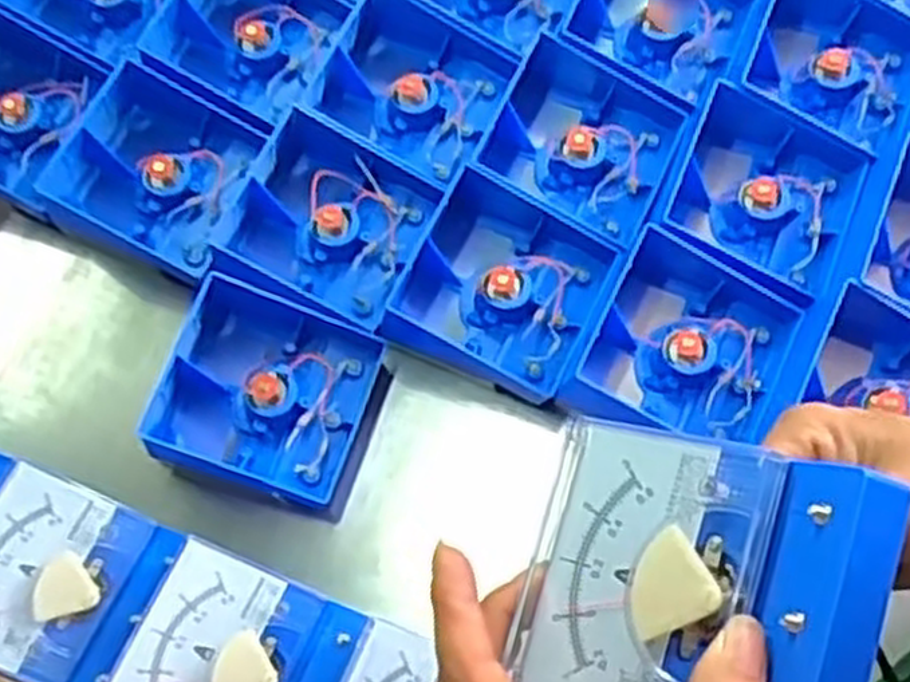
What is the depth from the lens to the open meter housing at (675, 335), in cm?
50.5
